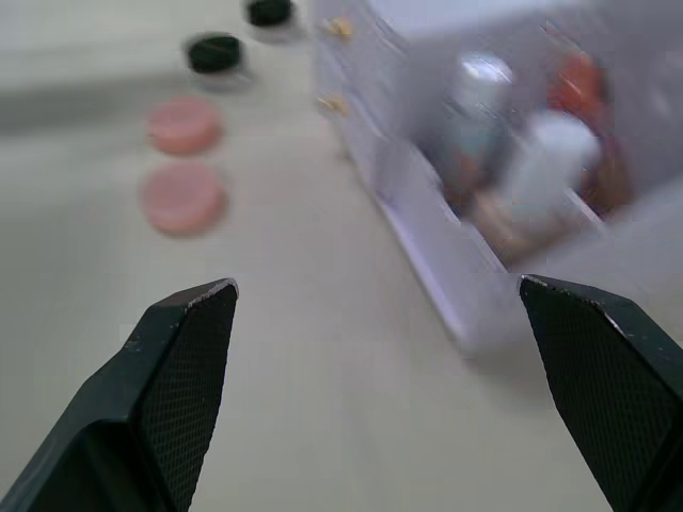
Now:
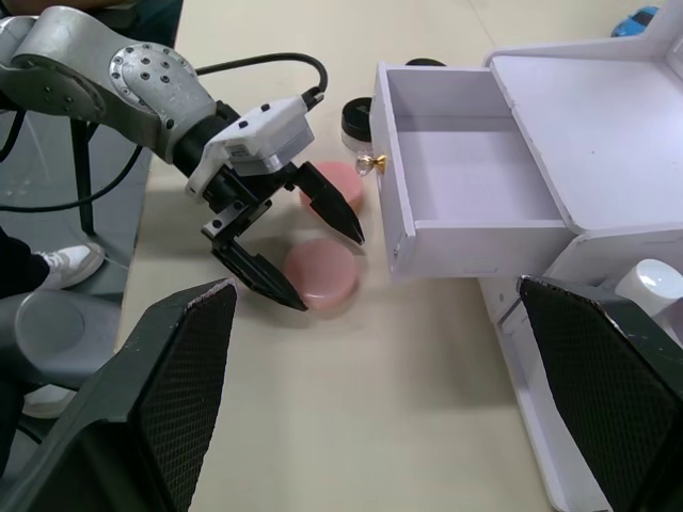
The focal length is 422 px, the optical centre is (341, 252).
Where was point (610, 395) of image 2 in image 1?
on the gripper
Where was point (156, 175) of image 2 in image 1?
out of view
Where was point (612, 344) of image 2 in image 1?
on the gripper
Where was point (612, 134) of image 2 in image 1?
out of view
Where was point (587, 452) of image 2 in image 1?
on the gripper
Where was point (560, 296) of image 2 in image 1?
on the gripper
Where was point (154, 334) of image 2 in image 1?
on the gripper
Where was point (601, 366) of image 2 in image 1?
on the gripper
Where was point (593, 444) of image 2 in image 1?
on the gripper
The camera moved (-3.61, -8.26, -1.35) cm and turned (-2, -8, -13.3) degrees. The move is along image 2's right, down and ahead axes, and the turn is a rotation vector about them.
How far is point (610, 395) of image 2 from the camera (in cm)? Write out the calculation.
In image 1: it moves with the camera, so can't triangulate
Depth by eye ≈ 7.0 cm
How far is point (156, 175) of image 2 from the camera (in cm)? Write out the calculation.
In image 1: out of view, so can't triangulate
Depth by eye ≈ 37.0 cm
